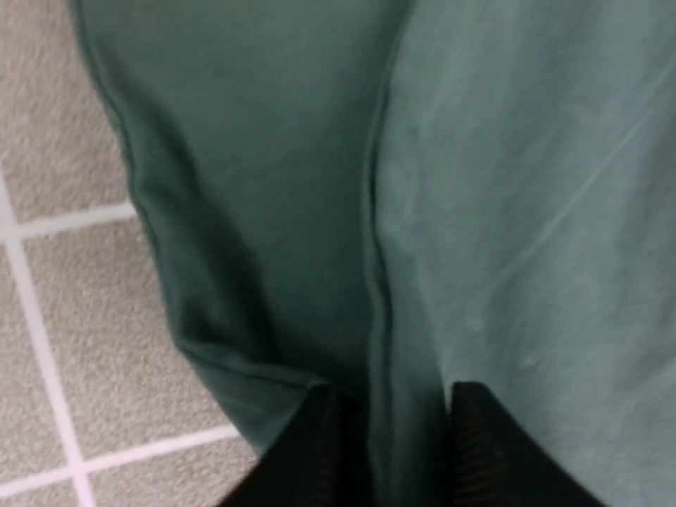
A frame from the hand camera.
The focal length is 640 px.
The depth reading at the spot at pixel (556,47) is 12.2cm.
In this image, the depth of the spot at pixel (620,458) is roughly 13.4cm.
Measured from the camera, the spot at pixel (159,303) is 12.9cm away.
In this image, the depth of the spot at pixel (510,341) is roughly 12.9cm.
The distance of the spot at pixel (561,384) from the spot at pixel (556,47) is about 6.8cm.
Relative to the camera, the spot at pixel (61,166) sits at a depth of 12.4cm.
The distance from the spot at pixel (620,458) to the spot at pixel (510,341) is 3.7cm.
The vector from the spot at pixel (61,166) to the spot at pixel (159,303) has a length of 3.1cm.
